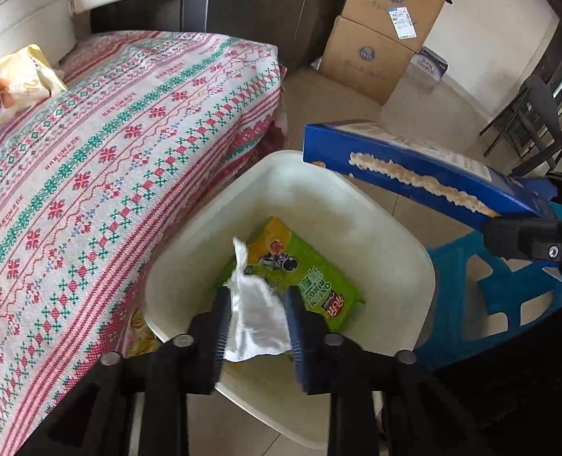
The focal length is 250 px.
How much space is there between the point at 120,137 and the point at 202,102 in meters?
0.073

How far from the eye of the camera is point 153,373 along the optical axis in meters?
0.055

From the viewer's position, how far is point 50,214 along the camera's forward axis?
0.112 metres

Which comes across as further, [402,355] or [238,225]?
[238,225]

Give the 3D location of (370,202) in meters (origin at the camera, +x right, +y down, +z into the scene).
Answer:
(0.095, -0.027, 0.246)

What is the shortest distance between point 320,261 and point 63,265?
308mm

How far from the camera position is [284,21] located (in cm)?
51.7

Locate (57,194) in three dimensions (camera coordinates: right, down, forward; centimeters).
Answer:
(-15.8, -2.5, 11.9)

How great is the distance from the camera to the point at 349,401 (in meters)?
0.050

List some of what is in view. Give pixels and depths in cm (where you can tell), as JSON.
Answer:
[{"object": "crumpled white tissue", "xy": [254, 317]}, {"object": "yellowish wrapper", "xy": [19, 78]}, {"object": "white pot", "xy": [14, 21]}, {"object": "blue plastic stool", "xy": [507, 301]}, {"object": "white bin", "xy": [386, 242], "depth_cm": 25.5}, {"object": "green snack wrapper", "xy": [306, 278], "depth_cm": 34.0}]

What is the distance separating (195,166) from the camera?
15.3 centimetres

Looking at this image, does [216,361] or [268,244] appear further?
[268,244]

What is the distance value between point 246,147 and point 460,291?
0.483 metres

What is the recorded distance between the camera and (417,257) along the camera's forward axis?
0.235 meters

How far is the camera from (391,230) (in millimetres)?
243

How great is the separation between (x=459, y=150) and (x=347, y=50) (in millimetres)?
787

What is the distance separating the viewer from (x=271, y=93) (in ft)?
0.704

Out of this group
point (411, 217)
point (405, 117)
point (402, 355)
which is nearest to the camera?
point (402, 355)
